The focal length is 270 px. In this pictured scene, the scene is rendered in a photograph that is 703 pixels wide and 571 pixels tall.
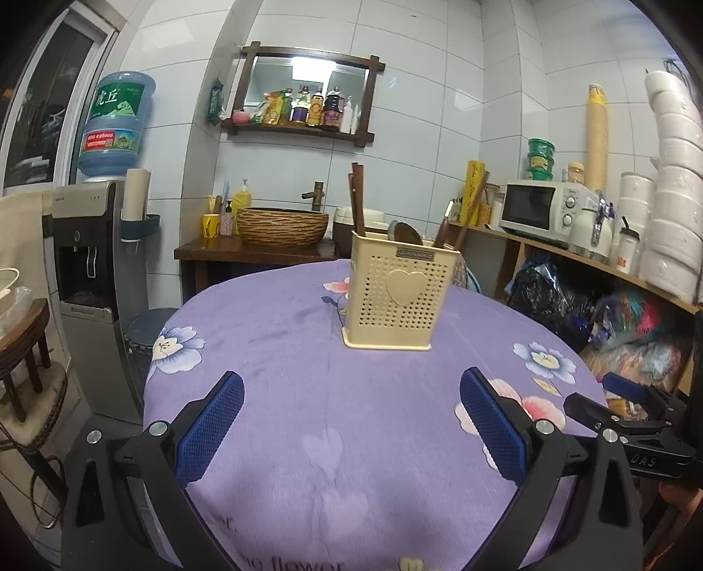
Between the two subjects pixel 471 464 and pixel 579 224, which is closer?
pixel 471 464

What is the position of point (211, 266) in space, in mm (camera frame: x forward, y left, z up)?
(917, 530, 109)

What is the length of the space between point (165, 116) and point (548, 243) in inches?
61.92

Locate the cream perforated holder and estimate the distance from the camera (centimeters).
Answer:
(397, 299), 35.2 centimeters

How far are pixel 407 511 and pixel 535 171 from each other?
1.34 meters

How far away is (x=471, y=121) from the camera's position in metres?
1.29

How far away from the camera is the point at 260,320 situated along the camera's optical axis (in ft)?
1.31

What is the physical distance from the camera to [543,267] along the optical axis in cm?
81.6

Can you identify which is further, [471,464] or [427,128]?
[427,128]

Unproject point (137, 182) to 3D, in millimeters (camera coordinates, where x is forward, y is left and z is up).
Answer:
(571, 657, 345)

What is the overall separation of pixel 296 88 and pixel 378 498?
1.55 meters

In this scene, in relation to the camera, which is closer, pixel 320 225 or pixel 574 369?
pixel 574 369

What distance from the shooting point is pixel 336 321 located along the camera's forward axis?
1.447 ft

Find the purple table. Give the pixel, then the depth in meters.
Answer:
(286,351), 0.336 meters

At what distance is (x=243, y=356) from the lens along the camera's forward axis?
304 mm

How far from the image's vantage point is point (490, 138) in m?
1.25

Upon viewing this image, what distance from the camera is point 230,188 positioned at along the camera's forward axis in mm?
1175

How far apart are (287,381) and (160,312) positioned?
2.904ft

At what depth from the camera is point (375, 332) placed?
369mm
